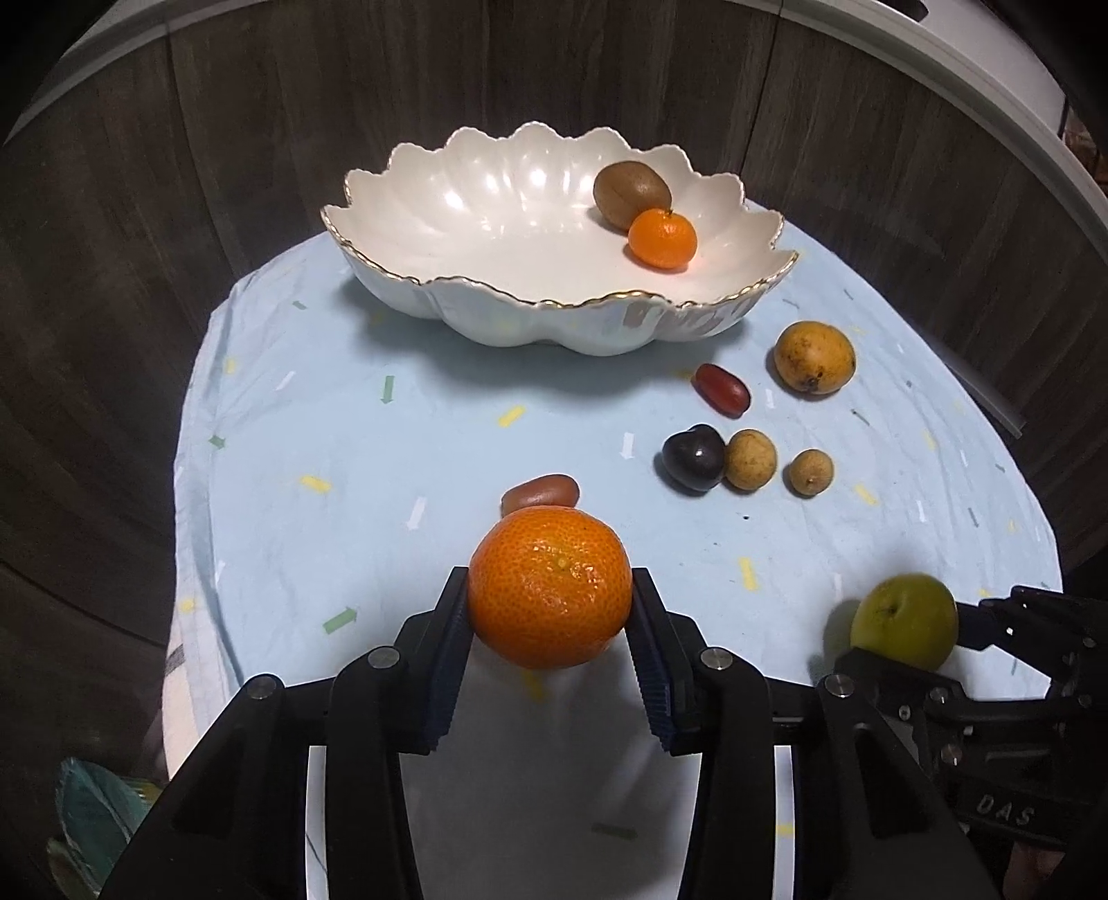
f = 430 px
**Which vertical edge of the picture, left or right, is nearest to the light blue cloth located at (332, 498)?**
Left.

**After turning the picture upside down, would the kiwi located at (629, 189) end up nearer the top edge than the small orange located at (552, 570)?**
No.

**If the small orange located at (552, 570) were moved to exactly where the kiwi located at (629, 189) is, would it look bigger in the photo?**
No.

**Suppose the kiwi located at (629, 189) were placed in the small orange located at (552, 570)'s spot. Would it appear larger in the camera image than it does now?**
Yes.

